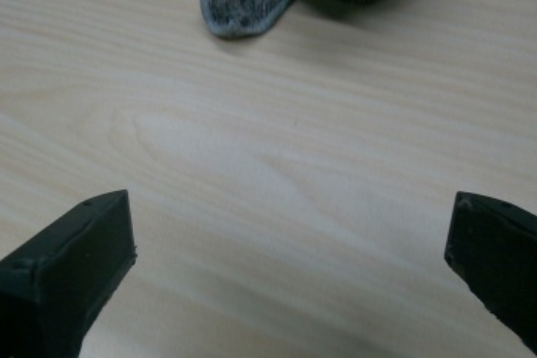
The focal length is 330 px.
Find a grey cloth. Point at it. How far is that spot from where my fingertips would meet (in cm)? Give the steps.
Where the fingertips would meet: at (284, 197), depth ≈ 11.2 cm
Grey cloth: at (242, 17), depth ≈ 18.0 cm
Forward = object depth - fingertip depth = 18.0 - 11.2 = 6.8 cm
Right of the fingertips ≈ -1.8 cm
Down from the fingertips ≈ -9.7 cm
Straight-line distance = sqrt(forward^2 + right^2 + down^2) = sqrt(6.8^2 + (-1.8)^2 + (-9.7)^2) = 12.0 cm
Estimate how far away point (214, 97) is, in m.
0.17
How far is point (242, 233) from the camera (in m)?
0.14
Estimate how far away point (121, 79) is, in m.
0.18
